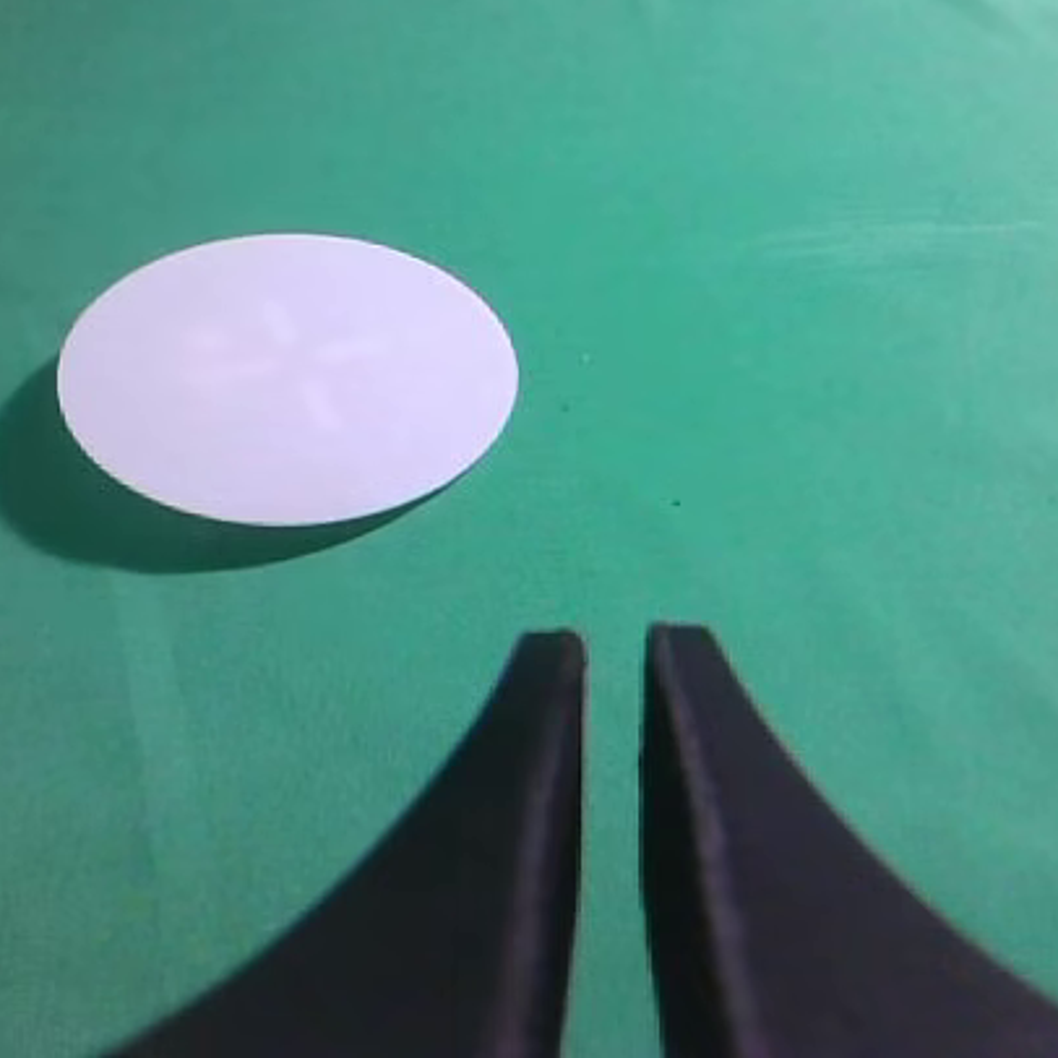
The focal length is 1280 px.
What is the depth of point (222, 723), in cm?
26.3
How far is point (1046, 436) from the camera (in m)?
0.331
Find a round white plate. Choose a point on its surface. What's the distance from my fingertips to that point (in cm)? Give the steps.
Where the fingertips would meet: pixel (621, 725), depth: about 12.0 cm
Round white plate: pixel (280, 379), depth: about 33.8 cm
Forward = object depth - fingertip depth = 33.8 - 12.0 = 21.8 cm
Right of the fingertips: about -8.6 cm
Down from the fingertips: about -3.4 cm
Distance = sqrt(forward^2 + right^2 + down^2) = sqrt(21.8^2 + (-8.6)^2 + (-3.4)^2) = 23.7 cm
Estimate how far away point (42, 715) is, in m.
0.264
